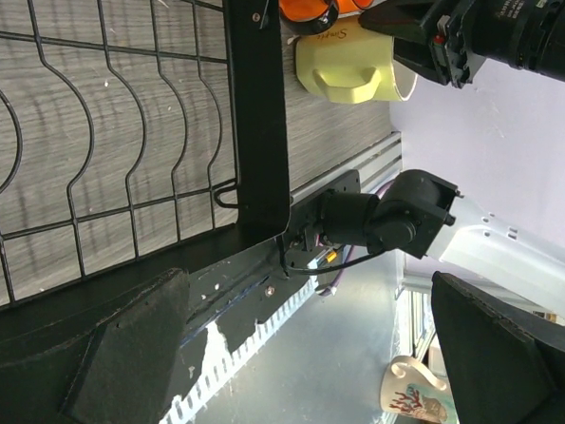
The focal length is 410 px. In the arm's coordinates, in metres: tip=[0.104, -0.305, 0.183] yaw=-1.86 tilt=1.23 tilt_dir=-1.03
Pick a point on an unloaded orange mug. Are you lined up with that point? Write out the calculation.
Unloaded orange mug: pixel (309, 25)
Going straight down, the gripper lands at: (65, 249)
Gap right in the picture: about 0.184 m
Gap up in the picture: about 0.167 m
Picture right, in the arm's axes = (cos(yaw), sin(yaw)) = (cos(-1.86), sin(-1.86)) = (-0.285, -0.958)
Picture up, in the arm's axes = (-sin(yaw), cos(yaw)) = (0.958, -0.285)
Move = gap right * picture right + gap up * picture up = 0.184 * (-0.285, -0.958) + 0.167 * (0.958, -0.285) = (0.108, -0.224) m
Goal = tip + move = (0.104, -0.305) + (0.108, -0.224) = (0.212, -0.529) m
Distance to move = sqrt(0.108^2 + (-0.224)^2) = 0.249 m
Lined up (within 0.02 m)? 0.249 >= 0.02, so no
